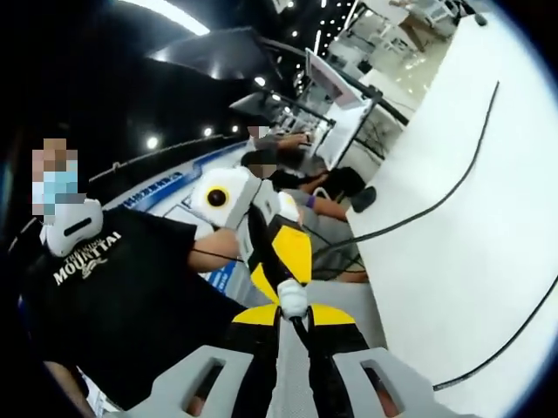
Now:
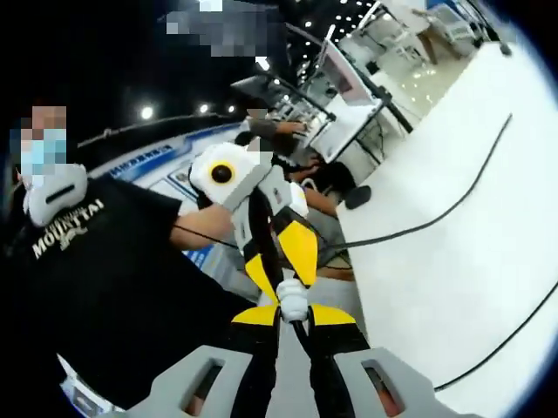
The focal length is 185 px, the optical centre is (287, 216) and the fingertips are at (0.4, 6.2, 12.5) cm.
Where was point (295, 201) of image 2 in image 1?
[284, 208]
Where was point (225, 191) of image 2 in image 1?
[223, 212]
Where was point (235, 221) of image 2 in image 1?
[239, 238]
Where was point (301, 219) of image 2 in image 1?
[292, 224]
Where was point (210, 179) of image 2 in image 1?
[207, 204]
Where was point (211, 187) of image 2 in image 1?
[210, 211]
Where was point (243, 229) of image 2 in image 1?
[246, 243]
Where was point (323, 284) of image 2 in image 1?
[340, 288]
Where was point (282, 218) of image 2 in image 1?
[275, 225]
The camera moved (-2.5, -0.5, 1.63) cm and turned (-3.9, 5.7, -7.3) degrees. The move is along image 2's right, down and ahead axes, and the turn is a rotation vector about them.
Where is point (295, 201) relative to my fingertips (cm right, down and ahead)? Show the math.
In image 1: (284, 208)
Lens distortion: small
Corrected for the turn = (284, 208) rotated by (3.9, -5.7, 7.3) degrees = (267, 194)
Disparity in x = 267 - 295 = -28 px
Pixels from centre = 267 - 287 = -20 px
Depth = (focal length * move right - pixels from centre * move ahead) / disparity = (185 * (-2.5) - (-20) * 1.63) / (-28) = (-462.5 - (-32.6)) / (-28) = -429.9 / (-28) = 15.4 cm
Right of the camera = (x - centre x) * depth / focal length = (295 - 287) * 15.4 / 185 = 0.7 cm
Down from the camera = (y - centre y) * depth / focal length = (201 - 216) * 15.4 / 185 = -1.2 cm
From the fingertips = (right, down, depth) - fingertips = (0.7, -1.2, 15.4) - (0.4, 6.2, 12.5) = (0.3, -7.4, 2.9) cm
Between the fingers? no
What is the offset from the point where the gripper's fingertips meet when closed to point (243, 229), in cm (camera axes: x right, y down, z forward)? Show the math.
In image 1: (246, 243)
Lens distortion: small
Corrected for the turn = (246, 243) rotated by (3.9, -5.7, 7.3) degrees = (224, 224)
Disparity in x = 224 - 243 = -19 px
Pixels from centre = 224 - 287 = -63 px
Depth = (focal length * move right - pixels from centre * move ahead) / disparity = (185 * (-2.5) - (-63) * 1.63) / (-19) = (-462.5 - (-102.69)) / (-19) = -359.81 / (-19) = 18.9 cm
Right of the camera = (x - centre x) * depth / focal length = (243 - 287) * 18.9 / 185 = -4.5 cm
Down from the camera = (y - centre y) * depth / focal length = (229 - 216) * 18.9 / 185 = 1.3 cm
From the fingertips = (right, down, depth) - fingertips = (-4.5, 1.3, 18.9) - (0.4, 6.2, 12.5) = (-4.9, -4.9, 6.4) cm
Between the fingers? no
